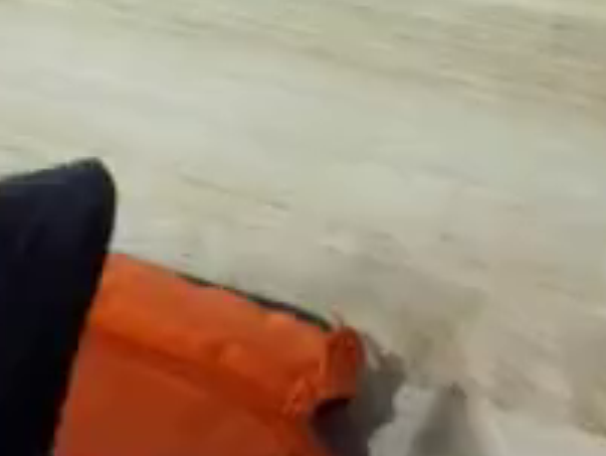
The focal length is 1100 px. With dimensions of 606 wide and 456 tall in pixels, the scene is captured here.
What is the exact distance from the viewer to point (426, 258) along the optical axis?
480mm

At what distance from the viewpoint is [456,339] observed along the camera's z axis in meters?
0.466

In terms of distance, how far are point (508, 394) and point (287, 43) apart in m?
0.195

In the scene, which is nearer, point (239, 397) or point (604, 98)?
point (239, 397)

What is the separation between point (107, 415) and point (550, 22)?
26.3 centimetres

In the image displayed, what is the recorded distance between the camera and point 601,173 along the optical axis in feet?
1.563

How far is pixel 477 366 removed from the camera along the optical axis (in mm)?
461

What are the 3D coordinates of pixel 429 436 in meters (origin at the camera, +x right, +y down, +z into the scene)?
(0.052, 0.083, 0.456)

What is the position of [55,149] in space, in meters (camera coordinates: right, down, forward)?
(-0.118, -0.038, 0.533)

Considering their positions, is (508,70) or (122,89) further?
(122,89)

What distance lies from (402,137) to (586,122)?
0.271ft

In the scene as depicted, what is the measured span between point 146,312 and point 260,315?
0.041 m

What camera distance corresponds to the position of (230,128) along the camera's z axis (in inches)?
20.43

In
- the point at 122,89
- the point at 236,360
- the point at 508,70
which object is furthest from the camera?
the point at 122,89

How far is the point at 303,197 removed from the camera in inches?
19.69

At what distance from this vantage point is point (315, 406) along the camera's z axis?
15.65 inches

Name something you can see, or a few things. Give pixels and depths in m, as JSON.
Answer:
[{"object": "bag", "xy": [194, 388], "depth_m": 0.405}]

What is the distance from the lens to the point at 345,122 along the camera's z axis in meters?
0.509
